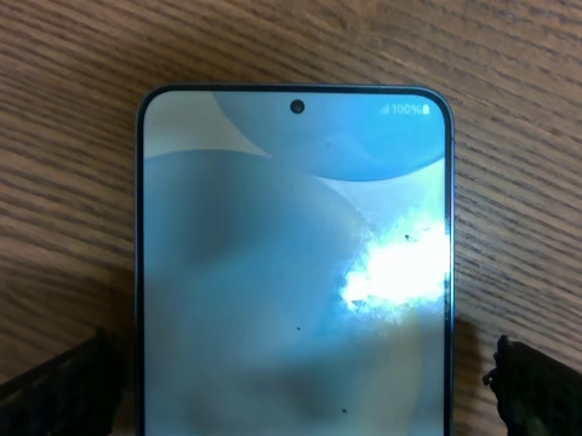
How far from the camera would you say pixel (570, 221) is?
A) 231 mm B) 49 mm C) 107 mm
C)
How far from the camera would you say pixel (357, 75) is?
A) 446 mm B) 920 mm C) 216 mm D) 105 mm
D)
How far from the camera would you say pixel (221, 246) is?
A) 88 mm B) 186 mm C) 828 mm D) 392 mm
A)
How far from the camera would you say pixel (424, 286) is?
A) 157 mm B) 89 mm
B)
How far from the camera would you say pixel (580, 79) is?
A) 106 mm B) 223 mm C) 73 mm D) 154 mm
A)
